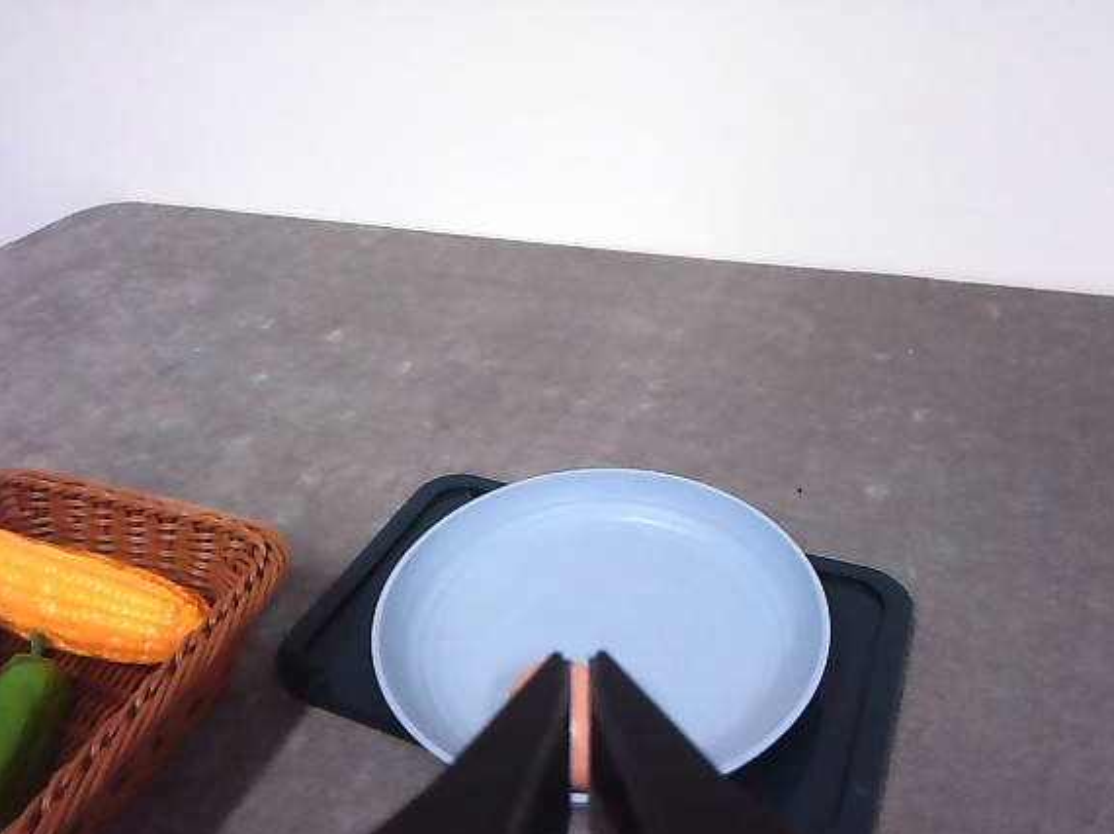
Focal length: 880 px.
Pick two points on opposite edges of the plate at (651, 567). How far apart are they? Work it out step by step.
Actual size ~ 19.9 cm
Opposite edges: (377, 608), (830, 627)
Size in the image = sqrt((830 - 377)**2 + (627 - 608)**2) = 453 px
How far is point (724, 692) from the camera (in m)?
0.379
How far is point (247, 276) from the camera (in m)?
0.776
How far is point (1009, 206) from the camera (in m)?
0.649
